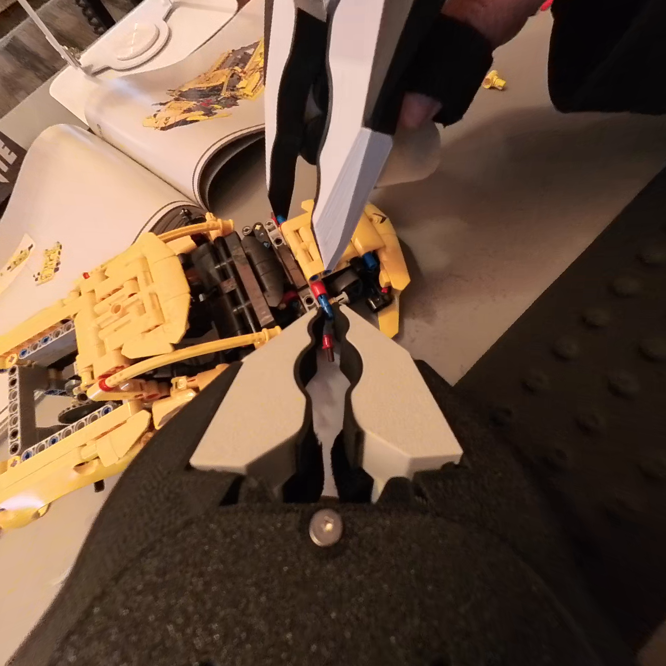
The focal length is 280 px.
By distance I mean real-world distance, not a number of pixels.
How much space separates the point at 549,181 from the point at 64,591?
270mm

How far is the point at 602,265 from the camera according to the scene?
0.144 metres

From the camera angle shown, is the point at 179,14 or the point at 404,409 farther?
the point at 179,14

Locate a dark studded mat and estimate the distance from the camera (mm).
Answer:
(583, 324), 134 mm

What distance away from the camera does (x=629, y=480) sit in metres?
0.109

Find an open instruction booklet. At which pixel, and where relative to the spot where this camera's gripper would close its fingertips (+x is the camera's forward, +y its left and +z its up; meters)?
(151, 93), offset (0.105, 0.167, 0.206)

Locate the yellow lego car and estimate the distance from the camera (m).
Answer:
[151,324], 0.125 m

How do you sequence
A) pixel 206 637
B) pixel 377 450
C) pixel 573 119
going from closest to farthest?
pixel 206 637, pixel 377 450, pixel 573 119

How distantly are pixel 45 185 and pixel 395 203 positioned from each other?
0.313 m

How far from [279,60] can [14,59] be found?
3.551 m

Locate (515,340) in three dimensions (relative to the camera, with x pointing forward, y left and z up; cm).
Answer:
(14.4, -9.4, -0.4)

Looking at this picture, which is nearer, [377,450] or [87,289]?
[377,450]

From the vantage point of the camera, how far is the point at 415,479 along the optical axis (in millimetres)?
61

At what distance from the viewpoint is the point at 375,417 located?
75 mm

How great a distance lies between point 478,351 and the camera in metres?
0.159

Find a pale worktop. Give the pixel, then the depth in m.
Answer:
(504,202), 0.184 m

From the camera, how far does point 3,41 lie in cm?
220.2

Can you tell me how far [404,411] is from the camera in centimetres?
7.6

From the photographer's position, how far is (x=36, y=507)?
140 millimetres

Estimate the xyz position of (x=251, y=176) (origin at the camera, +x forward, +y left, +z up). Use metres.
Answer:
(0.238, 0.069, 0.134)

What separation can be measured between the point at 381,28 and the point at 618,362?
15.8 cm
